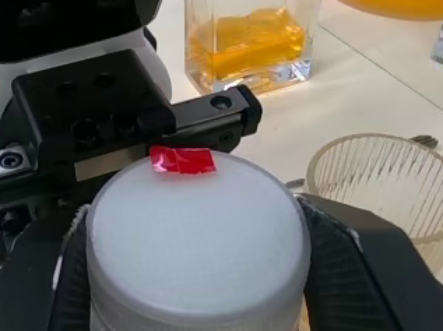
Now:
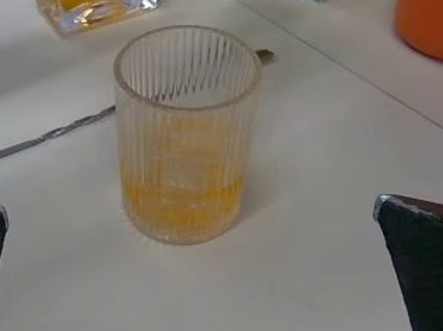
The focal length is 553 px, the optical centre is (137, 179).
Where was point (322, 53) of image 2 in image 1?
out of view
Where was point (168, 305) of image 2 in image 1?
out of view
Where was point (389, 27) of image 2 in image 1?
out of view
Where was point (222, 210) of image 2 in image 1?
hidden
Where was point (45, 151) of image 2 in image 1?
hidden
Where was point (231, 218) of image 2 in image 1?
out of view
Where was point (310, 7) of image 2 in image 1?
out of view
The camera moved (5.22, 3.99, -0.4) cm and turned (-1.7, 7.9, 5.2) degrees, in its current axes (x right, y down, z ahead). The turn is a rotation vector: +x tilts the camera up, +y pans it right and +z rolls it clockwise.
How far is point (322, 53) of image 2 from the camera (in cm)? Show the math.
In image 1: out of view, so can't triangulate
Depth ≈ 42.5 cm
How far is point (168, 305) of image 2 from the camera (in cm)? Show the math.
In image 1: out of view, so can't triangulate
Depth ≈ 27.5 cm
